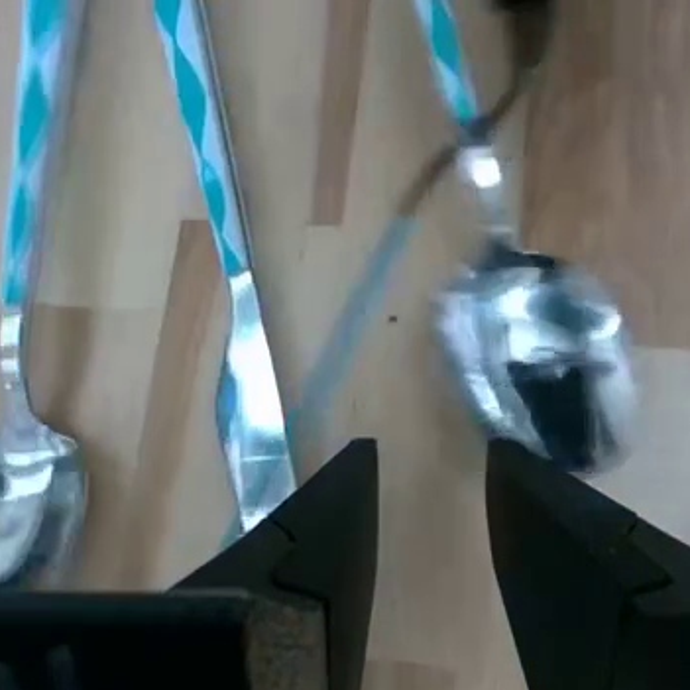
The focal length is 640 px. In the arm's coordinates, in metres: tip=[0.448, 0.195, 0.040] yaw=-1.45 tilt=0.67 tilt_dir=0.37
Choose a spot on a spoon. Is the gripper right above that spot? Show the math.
Spoon: at (533, 364)
Spot straight below the gripper: (454, 485)
Error right in the image ~ 0.018 m
Error up in the image ~ 0.023 m
Image right, in the arm's axes = (cos(yaw), sin(yaw)) = (cos(-1.45), sin(-1.45)) = (0.121, -0.993)
Image up, in the arm's axes = (-sin(yaw), cos(yaw)) = (0.993, 0.121)
Move = error right * image right + error up * image up = 0.018 * (0.121, -0.993) + 0.023 * (0.993, 0.121) = (0.025, -0.015) m
Goal = tip + move = (0.448, 0.195) + (0.025, -0.015) = (0.473, 0.180) m
Distance to move = sqrt(0.025**2 + (-0.015)**2) = 0.029 m
Lined up (within 0.02 m)? 0.029 >= 0.02, so no
